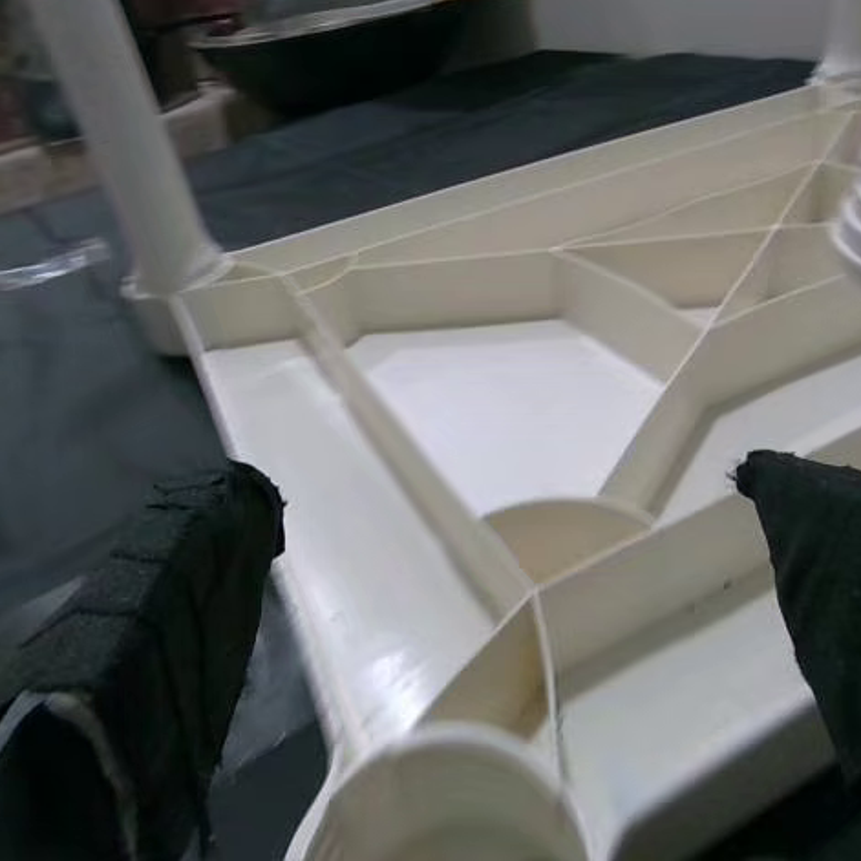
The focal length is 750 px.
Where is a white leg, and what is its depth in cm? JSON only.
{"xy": [77, 15], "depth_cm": 32.4}
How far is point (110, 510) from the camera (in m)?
0.283
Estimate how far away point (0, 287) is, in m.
0.507
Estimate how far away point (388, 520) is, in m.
0.231
